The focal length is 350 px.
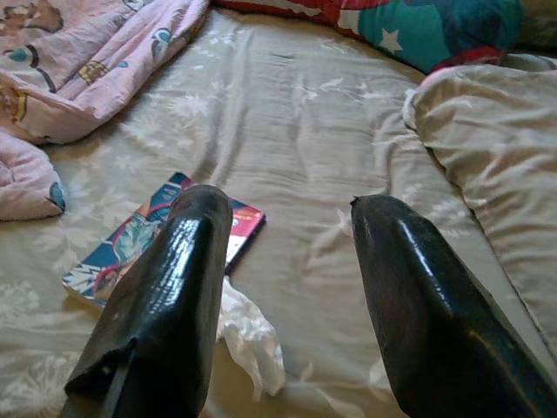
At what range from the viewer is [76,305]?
38.2 centimetres

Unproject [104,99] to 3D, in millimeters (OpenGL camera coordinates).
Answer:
(-300, 181, -594)

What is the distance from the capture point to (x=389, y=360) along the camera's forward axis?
75 millimetres

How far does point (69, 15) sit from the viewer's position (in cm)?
87.8

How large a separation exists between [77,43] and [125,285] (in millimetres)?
814

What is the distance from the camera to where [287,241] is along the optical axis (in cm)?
47.0

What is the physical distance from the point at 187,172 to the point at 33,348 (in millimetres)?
294

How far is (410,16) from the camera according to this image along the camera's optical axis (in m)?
0.78

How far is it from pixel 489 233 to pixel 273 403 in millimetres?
366

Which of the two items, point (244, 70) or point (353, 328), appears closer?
point (353, 328)

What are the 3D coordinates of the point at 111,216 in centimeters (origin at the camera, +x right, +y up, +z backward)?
(-22.7, -1.5, -47.1)

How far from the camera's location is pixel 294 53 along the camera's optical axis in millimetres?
859

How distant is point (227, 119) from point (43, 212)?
13.21 inches

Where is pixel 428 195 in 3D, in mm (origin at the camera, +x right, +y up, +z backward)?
(241, 16, -561)

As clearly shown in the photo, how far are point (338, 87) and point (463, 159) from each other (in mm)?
340

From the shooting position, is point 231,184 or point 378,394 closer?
point 378,394

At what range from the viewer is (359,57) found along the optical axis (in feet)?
2.85

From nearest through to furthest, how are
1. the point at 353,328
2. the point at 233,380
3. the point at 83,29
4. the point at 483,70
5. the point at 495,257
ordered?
the point at 233,380 → the point at 353,328 → the point at 495,257 → the point at 483,70 → the point at 83,29

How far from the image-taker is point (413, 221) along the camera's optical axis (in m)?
0.08

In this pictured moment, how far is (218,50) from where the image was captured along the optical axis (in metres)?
0.84

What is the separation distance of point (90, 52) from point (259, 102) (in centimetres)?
36.3

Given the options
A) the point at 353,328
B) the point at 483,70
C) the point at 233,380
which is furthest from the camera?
the point at 483,70

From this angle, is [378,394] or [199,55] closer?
[378,394]
